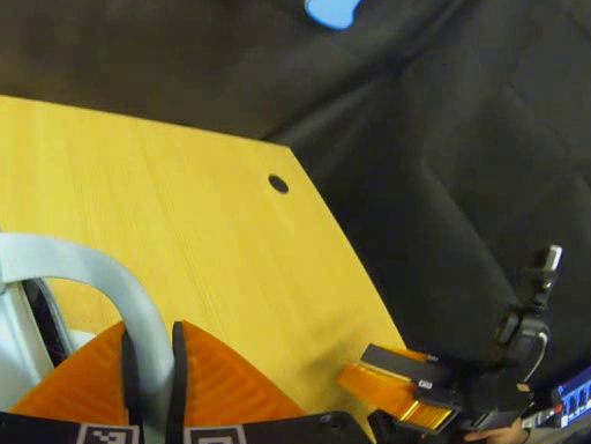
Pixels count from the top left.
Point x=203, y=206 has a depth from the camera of 578 mm.
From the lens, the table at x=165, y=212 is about 514 mm away.
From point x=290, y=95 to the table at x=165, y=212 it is 447 mm.
